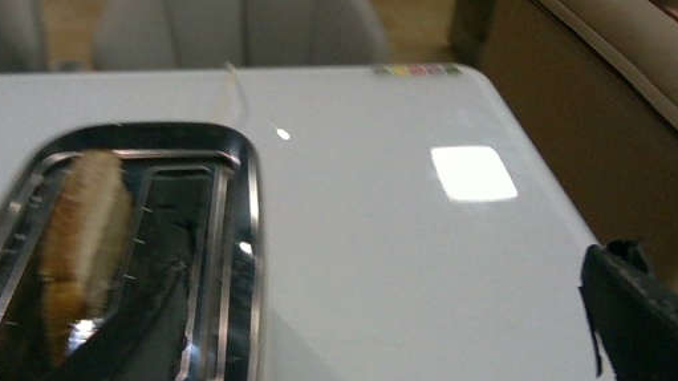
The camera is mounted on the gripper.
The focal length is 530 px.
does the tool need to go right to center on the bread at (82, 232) no
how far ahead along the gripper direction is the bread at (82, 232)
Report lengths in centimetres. 12.3
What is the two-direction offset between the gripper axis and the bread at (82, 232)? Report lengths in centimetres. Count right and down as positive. -12.4, 9.5
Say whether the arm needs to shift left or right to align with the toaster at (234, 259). left
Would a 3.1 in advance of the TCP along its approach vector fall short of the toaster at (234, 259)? yes
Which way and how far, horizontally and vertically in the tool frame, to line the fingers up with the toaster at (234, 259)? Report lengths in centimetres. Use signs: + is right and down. -5.4, 12.2
